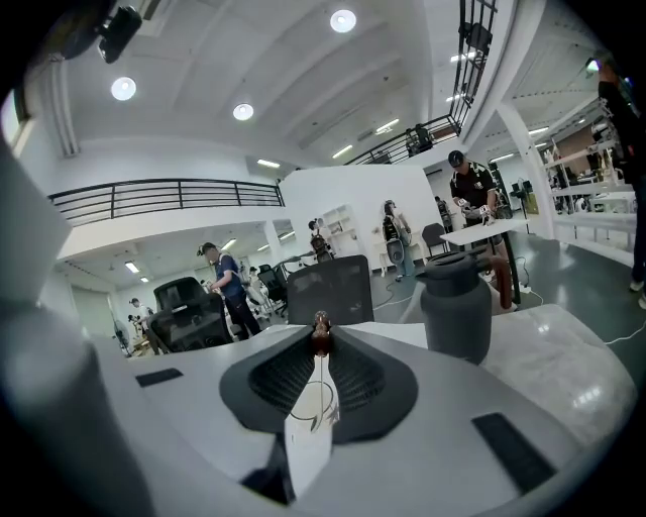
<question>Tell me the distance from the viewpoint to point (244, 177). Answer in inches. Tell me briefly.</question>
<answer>From the viewpoint of this photo, point (244, 177) is 157.6 inches away.</answer>
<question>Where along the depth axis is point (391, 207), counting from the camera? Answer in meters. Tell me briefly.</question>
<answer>The distance between the lens and point (391, 207) is 2.554 meters.</answer>
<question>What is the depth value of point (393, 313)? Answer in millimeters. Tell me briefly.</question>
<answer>From the viewpoint of this photo, point (393, 313) is 1684 millimeters away.</answer>
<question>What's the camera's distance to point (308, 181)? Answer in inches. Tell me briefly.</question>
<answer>Relative to the camera, point (308, 181) sits at a depth of 154.3 inches.</answer>
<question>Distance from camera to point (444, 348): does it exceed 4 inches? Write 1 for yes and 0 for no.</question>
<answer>1</answer>
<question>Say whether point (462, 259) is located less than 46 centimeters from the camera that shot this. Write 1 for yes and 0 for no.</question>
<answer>1</answer>
